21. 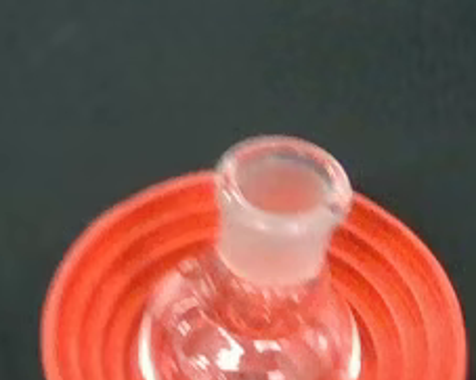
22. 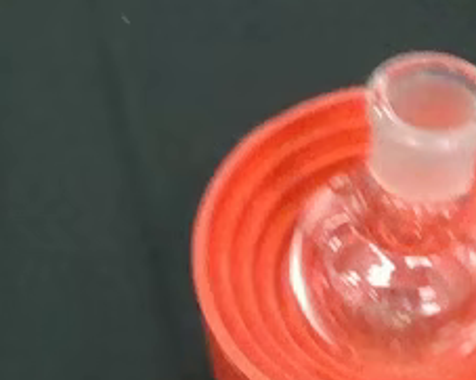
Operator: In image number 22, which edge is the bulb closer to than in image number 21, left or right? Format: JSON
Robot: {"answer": "right"}
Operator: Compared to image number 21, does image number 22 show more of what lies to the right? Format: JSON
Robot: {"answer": "no"}
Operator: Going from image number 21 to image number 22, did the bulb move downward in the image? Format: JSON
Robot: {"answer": "no"}
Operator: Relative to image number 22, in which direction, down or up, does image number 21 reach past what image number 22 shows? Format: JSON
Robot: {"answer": "up"}
